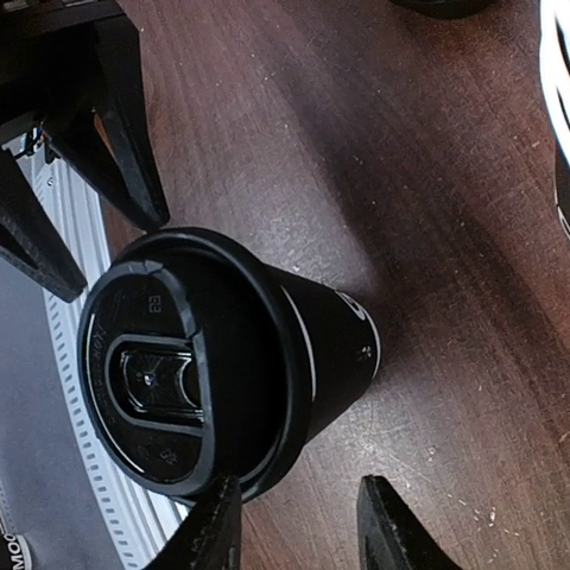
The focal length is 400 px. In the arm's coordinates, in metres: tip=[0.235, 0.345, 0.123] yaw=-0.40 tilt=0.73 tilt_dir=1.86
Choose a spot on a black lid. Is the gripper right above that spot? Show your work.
Black lid: at (182, 309)
Where the gripper would land: (409, 414)
Offset right in the image ≈ -0.023 m
Offset up in the image ≈ 0.049 m
Image right, in the arm's axes = (cos(yaw), sin(yaw)) = (cos(-0.40), sin(-0.40)) = (0.921, -0.389)
Image up, in the arm's axes = (-sin(yaw), cos(yaw)) = (0.389, 0.921)
Move = offset right × image right + offset up × image up = -0.023 × (0.921, -0.389) + 0.049 × (0.389, 0.921) = (-0.002, 0.054) m
Target = tip + move = (0.235, 0.345) + (-0.002, 0.054) = (0.233, 0.399) m
Distance to move = √((-0.002)² + 0.054²) = 0.054 m
Lined up (within 0.02 m)? 0.054 ≥ 0.02, so no
